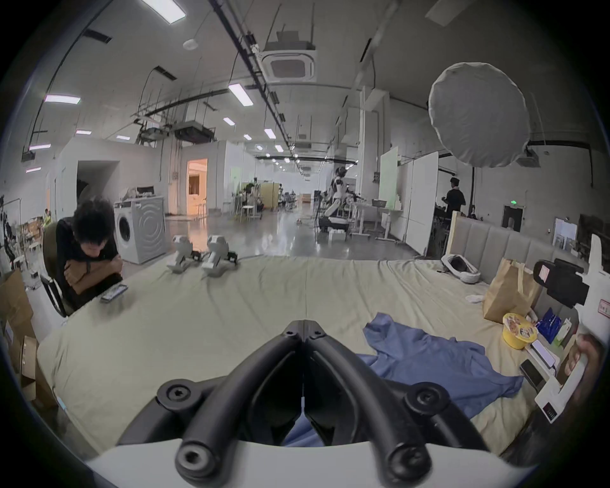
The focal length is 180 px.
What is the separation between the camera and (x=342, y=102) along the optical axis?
201.88 inches

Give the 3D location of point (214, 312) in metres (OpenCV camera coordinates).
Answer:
(-0.287, 0.215, 0.500)

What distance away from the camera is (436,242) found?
332.5 cm

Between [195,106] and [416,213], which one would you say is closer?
[416,213]

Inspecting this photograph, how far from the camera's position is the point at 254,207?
18.144 ft

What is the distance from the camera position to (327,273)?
0.86m

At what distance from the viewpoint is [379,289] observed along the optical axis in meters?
0.71

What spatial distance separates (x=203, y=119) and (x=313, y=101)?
413.1 cm

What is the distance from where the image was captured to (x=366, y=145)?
5164 millimetres

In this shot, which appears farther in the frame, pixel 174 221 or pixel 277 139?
pixel 277 139

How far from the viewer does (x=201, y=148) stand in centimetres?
568.2

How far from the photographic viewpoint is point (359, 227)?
4097 millimetres

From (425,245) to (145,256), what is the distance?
4093 millimetres

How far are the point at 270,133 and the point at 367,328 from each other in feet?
25.65

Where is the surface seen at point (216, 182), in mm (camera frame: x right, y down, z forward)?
(-3346, -2356, 6055)

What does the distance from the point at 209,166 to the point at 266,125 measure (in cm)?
278.3

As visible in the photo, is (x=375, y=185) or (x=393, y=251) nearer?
(x=393, y=251)

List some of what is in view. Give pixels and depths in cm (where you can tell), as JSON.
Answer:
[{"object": "person", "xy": [89, 251]}, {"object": "shirt", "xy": [428, 360], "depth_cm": 32.9}]
